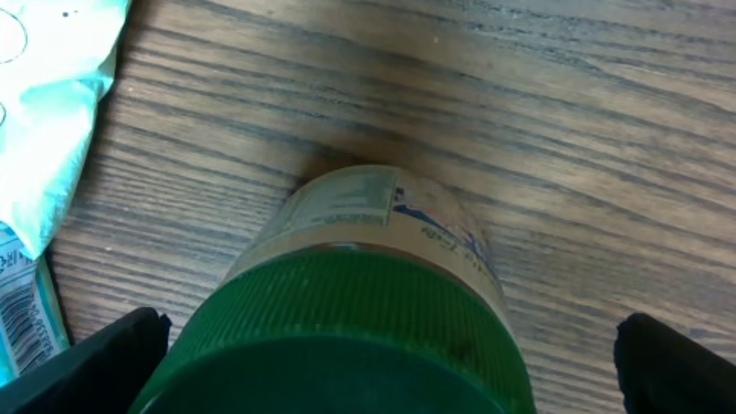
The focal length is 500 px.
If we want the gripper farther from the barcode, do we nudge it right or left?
Right.

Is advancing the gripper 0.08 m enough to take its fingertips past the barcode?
Yes.

